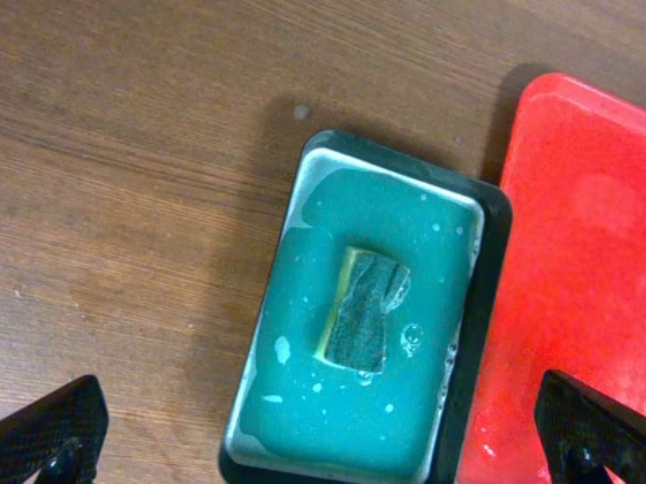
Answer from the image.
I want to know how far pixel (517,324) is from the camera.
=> Around 41.0 cm.
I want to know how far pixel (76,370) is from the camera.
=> Around 31.7 cm.
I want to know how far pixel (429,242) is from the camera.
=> Around 38.4 cm.
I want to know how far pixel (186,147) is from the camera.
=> Around 34.7 cm.
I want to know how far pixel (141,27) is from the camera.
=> Around 34.5 cm.
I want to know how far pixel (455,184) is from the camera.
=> Around 38.0 cm.
